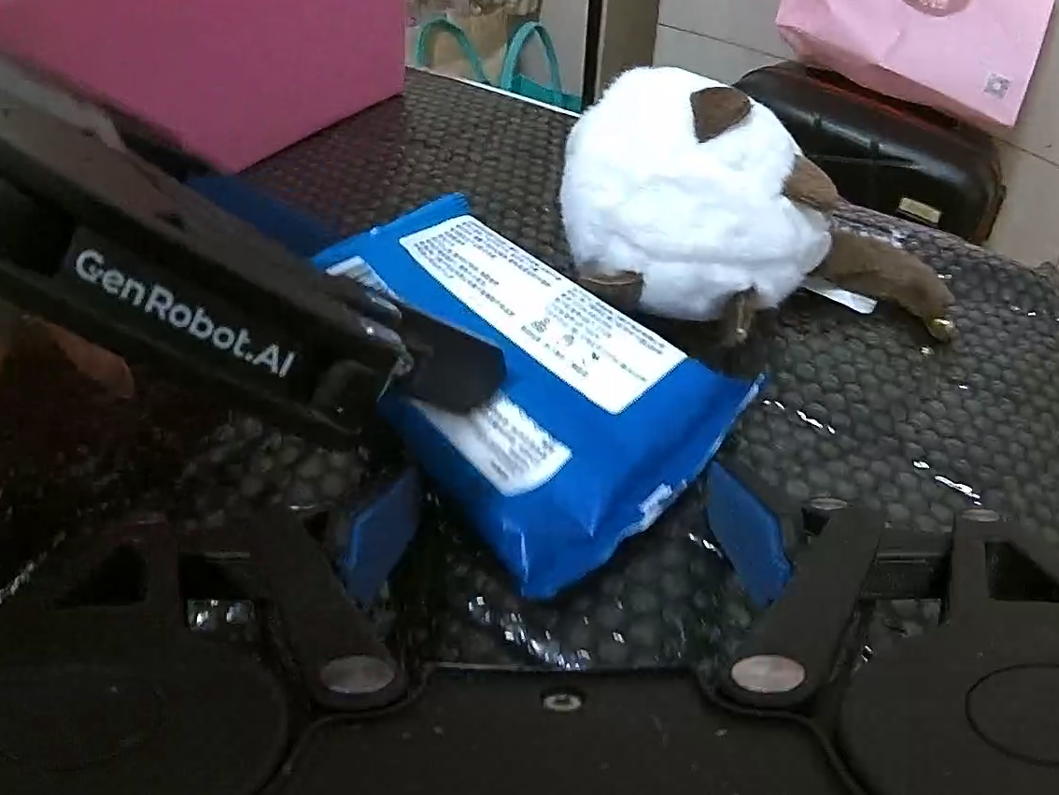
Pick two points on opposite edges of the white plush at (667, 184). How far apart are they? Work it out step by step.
Physical size: about 8.2 cm
Edges: (574, 127), (809, 272)
Size in the image = sqrt((809 - 574)^2 + (272 - 127)^2) = 276 px
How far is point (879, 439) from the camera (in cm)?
18.1
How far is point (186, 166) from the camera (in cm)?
17.1
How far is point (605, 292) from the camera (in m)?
0.198
